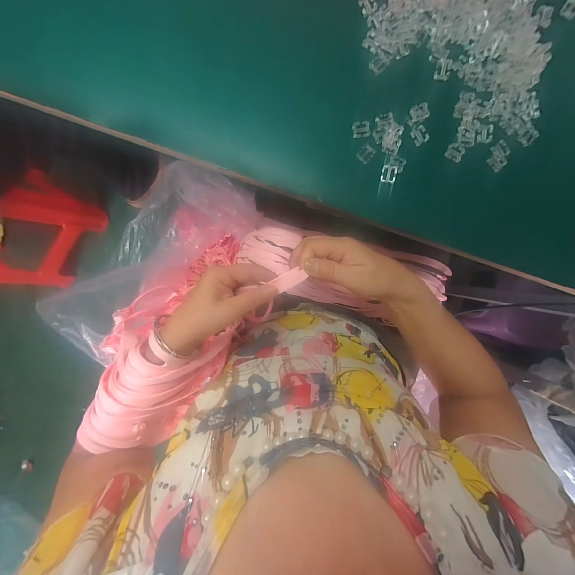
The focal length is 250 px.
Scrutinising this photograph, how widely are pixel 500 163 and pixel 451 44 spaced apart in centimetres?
14.6

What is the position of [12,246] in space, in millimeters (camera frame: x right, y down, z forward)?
(-1078, -163, 964)

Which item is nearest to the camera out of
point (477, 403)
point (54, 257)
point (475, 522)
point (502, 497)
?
point (475, 522)

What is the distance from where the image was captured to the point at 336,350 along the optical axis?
0.331 meters

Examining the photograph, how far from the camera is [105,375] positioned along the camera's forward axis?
0.887ft

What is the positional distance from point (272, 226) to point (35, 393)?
159.7 centimetres

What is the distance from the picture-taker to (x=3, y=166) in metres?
0.546

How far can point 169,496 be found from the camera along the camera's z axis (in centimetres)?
17.2

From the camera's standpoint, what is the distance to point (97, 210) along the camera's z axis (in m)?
0.971

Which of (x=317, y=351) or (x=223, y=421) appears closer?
(x=223, y=421)

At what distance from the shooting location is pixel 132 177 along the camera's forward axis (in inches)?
33.44

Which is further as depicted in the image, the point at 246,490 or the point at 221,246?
the point at 221,246

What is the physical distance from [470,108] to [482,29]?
8.1cm

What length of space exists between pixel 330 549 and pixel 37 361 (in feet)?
5.495

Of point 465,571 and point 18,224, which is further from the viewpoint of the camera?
point 18,224

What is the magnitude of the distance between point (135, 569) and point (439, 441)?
232 mm

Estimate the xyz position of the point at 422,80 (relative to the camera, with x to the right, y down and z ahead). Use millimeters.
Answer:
(157, -241, 285)

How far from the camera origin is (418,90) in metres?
0.285

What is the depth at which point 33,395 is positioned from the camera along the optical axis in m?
1.221

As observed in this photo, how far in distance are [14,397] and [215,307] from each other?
1.585m

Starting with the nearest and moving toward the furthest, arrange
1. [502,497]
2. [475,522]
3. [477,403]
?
1. [475,522]
2. [502,497]
3. [477,403]

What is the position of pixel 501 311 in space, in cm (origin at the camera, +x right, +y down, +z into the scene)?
(68.9, 7.8, 78.9)

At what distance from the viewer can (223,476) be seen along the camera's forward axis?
172 mm
